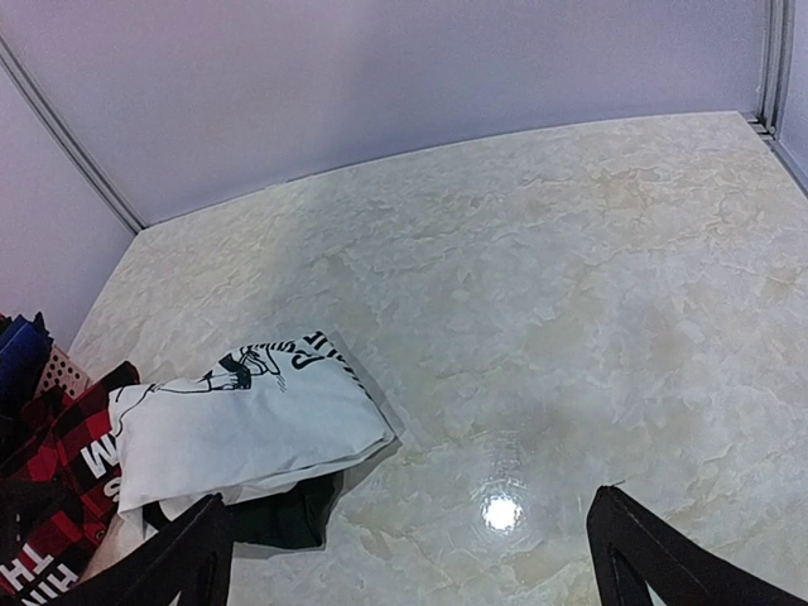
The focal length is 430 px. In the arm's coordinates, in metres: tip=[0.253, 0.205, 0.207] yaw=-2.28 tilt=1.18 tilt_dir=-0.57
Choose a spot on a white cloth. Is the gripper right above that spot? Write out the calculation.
White cloth: at (282, 415)
Where the gripper would land: (514, 574)
Error right in the image ≈ -0.162 m
Error up in the image ≈ 0.129 m
Image right, in the arm's axes = (cos(yaw), sin(yaw)) = (cos(-2.28), sin(-2.28)) = (-0.651, -0.759)
Image up, in the arm's axes = (-sin(yaw), cos(yaw)) = (0.759, -0.651)
Move = error right × image right + error up × image up = -0.162 × (-0.651, -0.759) + 0.129 × (0.759, -0.651) = (0.203, 0.039) m
New position = tip + move = (0.253, 0.205) + (0.203, 0.039) = (0.456, 0.244) m
Distance to move = √(0.203² + 0.039²) = 0.207 m
Lined up (within 0.02 m)? 0.207 ≥ 0.02, so no
